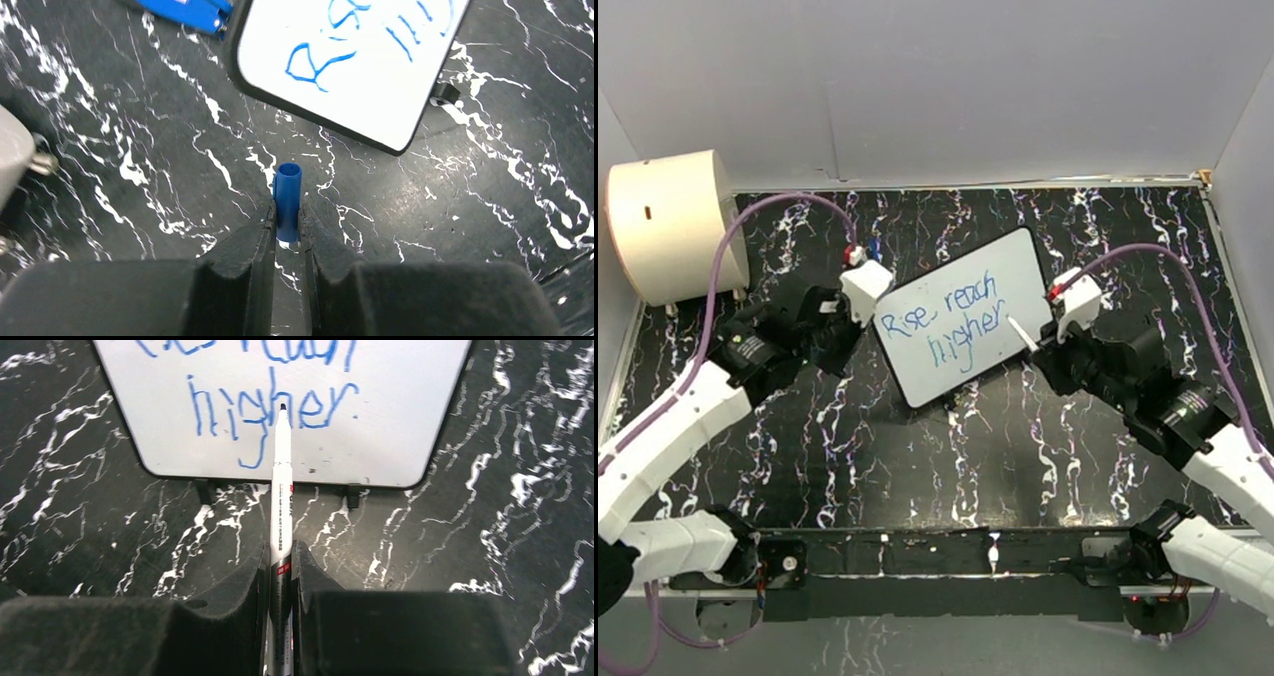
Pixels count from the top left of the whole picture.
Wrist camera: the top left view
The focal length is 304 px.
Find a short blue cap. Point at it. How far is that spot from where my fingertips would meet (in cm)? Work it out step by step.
Where the fingertips would meet: at (287, 207), depth ≈ 14.9 cm
Short blue cap: at (287, 200), depth ≈ 13.3 cm
Ahead = object depth - fingertip depth = 13.3 - 14.9 = -1.6 cm
Right of the fingertips ≈ 0.1 cm
Down from the fingertips ≈ -0.5 cm
Total distance = √(ahead² + right² + down²) = √((-1.6)² + 0.1² + (-0.5)²) = 1.7 cm
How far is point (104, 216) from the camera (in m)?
0.363
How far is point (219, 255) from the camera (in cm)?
8.0
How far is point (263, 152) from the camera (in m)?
0.327
